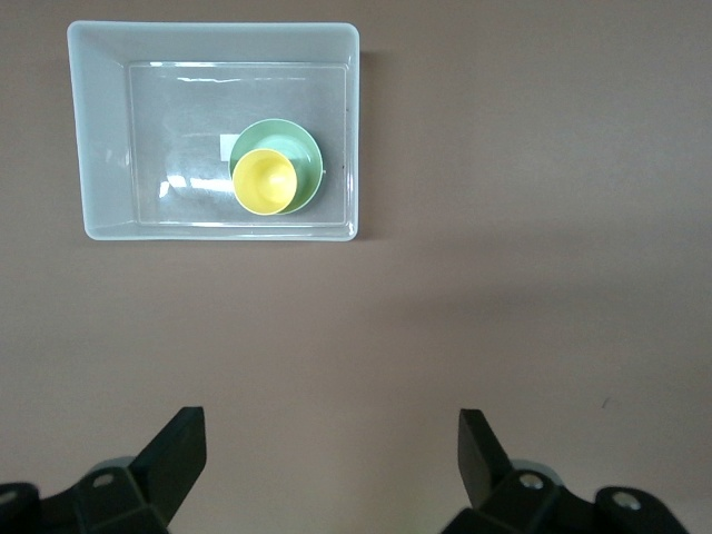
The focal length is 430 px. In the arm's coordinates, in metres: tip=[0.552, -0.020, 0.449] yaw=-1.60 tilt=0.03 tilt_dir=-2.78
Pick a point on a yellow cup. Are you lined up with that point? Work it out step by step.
Yellow cup: at (263, 175)
Spot straight below the gripper: (349, 280)
Offset right in the image ≈ -0.100 m
Offset up in the image ≈ 0.140 m
Image right, in the arm's axes = (cos(yaw), sin(yaw)) = (cos(-1.60), sin(-1.60)) = (-0.029, -1.000)
Image up, in the arm's axes = (-sin(yaw), cos(yaw)) = (1.000, -0.029)
Move = offset right × image right + offset up × image up = -0.100 × (-0.029, -1.000) + 0.140 × (1.000, -0.029) = (0.143, 0.096) m
Target = tip + move = (0.552, -0.020) + (0.143, 0.096) = (0.695, 0.076) m
Distance to move = √(0.143² + 0.096²) = 0.172 m
Lined up (within 0.02 m)? 0.172 ≥ 0.02, so no
